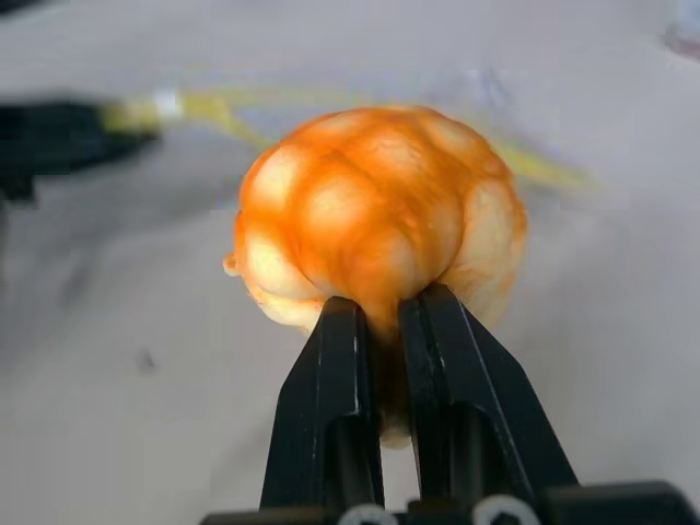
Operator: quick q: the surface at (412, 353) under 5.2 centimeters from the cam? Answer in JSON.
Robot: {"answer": false}
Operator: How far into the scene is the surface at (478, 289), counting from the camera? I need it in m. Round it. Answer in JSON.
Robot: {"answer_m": 0.10}
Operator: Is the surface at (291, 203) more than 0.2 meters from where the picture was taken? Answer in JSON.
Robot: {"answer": false}
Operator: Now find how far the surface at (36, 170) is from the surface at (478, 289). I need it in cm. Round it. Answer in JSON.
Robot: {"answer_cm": 19}
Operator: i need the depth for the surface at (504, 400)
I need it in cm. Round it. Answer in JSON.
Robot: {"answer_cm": 6}
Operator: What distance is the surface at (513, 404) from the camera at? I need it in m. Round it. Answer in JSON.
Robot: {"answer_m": 0.06}
